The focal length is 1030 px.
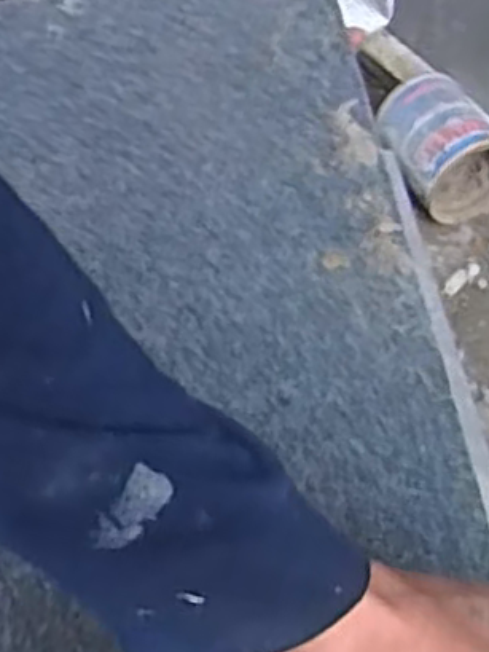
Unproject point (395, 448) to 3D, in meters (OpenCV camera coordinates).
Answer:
(0.077, 0.063, 0.517)

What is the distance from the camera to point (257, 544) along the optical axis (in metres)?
0.31

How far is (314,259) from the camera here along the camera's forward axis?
59.7 cm

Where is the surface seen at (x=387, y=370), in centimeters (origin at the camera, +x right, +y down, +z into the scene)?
(7.7, 2.4, 54.7)

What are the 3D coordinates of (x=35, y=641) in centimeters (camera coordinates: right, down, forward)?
(-9.8, 14.8, 47.5)

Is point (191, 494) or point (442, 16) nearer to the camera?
point (191, 494)

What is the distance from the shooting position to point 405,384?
21.28 inches

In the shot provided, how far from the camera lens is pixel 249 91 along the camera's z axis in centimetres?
68.7

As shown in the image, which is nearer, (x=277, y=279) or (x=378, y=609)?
(x=378, y=609)

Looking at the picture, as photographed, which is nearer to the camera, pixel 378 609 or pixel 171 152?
pixel 378 609

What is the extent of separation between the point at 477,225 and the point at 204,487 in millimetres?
820

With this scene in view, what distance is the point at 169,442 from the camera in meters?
0.30

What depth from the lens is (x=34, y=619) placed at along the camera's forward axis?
48.3cm

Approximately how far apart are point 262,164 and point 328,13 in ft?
0.48

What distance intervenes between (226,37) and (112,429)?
0.49 meters

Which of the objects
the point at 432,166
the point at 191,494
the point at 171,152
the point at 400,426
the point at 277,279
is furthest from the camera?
the point at 432,166

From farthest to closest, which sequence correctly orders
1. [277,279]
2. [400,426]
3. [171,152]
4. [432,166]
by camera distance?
[432,166] → [171,152] → [277,279] → [400,426]

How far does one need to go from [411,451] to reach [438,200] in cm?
60.3

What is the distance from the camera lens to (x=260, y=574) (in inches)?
12.31

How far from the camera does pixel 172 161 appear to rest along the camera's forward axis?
65.7 cm

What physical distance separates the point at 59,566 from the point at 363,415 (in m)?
0.25

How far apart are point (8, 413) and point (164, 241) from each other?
13.74 inches

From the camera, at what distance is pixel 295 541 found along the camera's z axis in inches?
12.28
